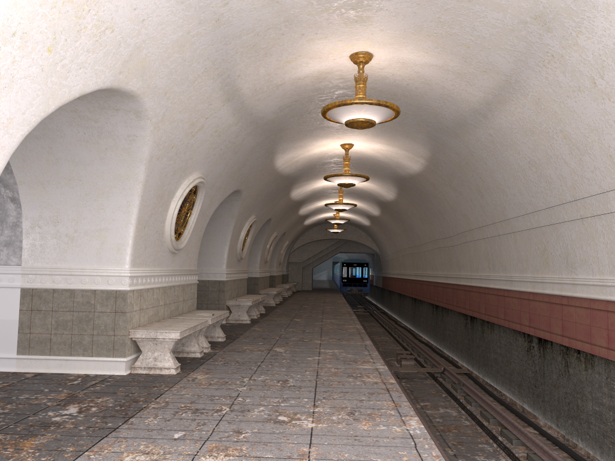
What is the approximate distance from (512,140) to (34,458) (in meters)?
6.62

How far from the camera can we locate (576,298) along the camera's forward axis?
6965 mm

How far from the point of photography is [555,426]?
7.74 m

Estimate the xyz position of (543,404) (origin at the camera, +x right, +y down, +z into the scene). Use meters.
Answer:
(3.63, 2.69, 8.21)

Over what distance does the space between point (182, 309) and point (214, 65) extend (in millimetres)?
4333

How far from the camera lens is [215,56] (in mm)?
5549

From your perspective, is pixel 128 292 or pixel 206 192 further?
pixel 206 192

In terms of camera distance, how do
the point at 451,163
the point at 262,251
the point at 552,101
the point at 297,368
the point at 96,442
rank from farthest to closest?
the point at 262,251 > the point at 451,163 > the point at 297,368 > the point at 552,101 > the point at 96,442

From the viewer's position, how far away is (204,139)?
7.22 meters

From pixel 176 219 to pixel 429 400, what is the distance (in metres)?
5.83

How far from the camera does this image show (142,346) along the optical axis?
6311mm

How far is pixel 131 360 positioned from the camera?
638 cm

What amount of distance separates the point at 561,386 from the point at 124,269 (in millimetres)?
6179

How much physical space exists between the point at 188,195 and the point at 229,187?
218 cm

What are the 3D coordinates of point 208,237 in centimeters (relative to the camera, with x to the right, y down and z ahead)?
(-227, 16, 1224)

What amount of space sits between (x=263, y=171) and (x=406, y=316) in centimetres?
1303

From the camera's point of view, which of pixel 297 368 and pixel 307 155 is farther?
pixel 307 155

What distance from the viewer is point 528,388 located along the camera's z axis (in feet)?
28.9

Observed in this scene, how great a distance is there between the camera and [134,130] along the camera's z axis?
565 centimetres

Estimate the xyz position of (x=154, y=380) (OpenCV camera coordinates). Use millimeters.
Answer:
(-1682, 1656, 5863)

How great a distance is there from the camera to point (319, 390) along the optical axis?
5.56 m

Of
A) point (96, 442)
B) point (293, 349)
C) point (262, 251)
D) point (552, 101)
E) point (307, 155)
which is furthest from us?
point (262, 251)

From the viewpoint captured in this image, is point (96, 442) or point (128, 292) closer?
point (96, 442)
